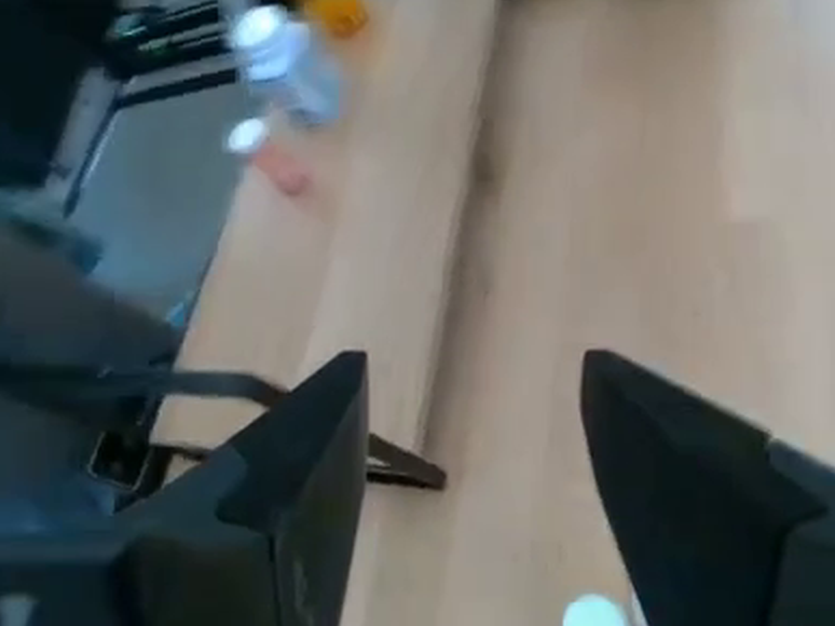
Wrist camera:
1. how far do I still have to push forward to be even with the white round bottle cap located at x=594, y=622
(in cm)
11.8 cm
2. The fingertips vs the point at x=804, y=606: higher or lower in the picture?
higher
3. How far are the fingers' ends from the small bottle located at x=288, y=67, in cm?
43.4 cm
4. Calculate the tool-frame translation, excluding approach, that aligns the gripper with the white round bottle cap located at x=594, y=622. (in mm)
60 mm to the right, then 183 mm down
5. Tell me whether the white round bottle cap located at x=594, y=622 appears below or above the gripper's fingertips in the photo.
below
